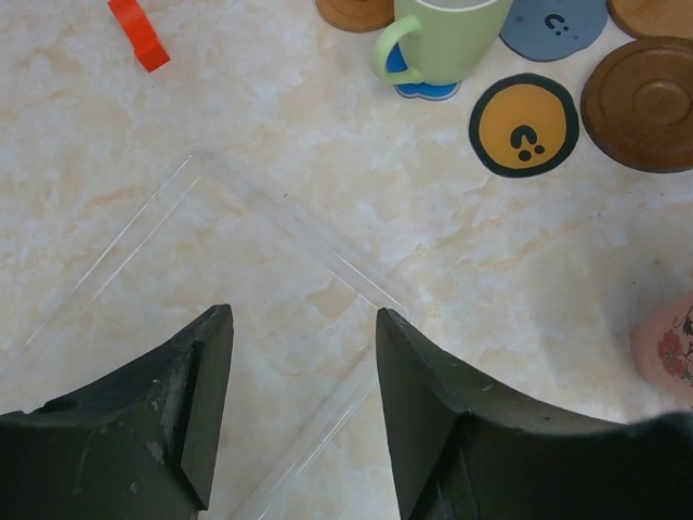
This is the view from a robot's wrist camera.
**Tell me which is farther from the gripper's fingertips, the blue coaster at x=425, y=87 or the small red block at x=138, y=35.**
The small red block.

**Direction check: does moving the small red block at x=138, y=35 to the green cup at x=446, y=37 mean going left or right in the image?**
Right.

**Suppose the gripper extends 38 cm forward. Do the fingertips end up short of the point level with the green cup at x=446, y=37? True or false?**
False.

